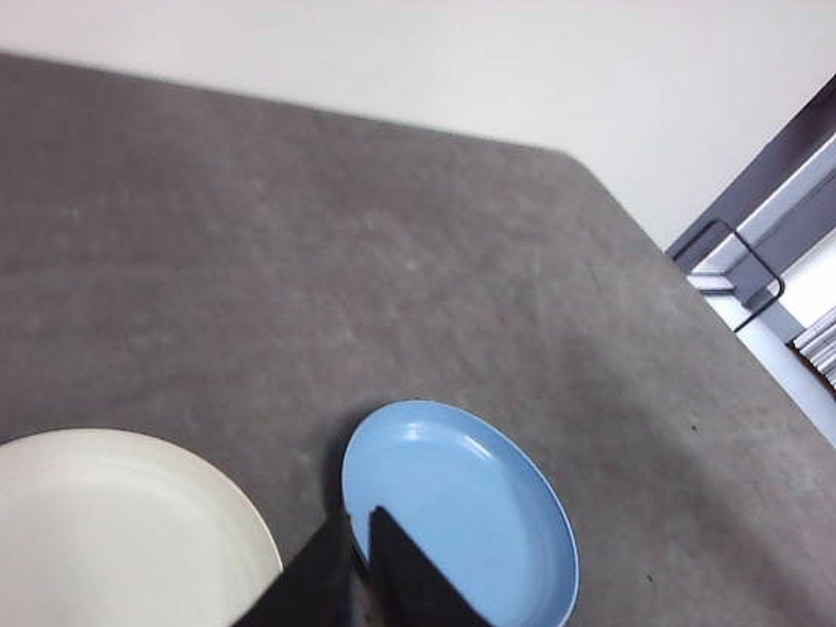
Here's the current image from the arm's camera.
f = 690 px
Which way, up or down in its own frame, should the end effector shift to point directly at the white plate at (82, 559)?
down
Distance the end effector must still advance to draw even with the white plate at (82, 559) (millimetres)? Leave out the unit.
218
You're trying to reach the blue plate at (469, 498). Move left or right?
right
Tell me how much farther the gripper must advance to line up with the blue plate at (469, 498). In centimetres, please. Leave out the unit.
36.7
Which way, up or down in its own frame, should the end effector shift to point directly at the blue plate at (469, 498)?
down
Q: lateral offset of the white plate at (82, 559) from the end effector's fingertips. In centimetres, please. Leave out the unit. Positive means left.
15.7
